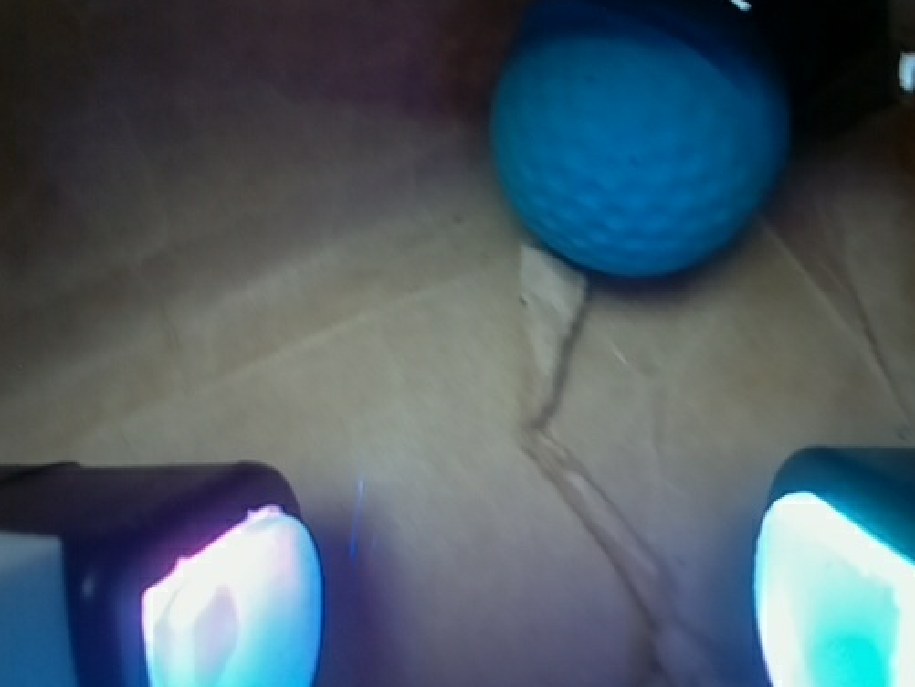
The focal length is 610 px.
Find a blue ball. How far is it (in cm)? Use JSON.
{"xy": [640, 110], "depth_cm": 7.0}
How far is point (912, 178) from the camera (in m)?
0.09
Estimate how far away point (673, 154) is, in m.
0.07
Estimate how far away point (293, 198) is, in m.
0.09
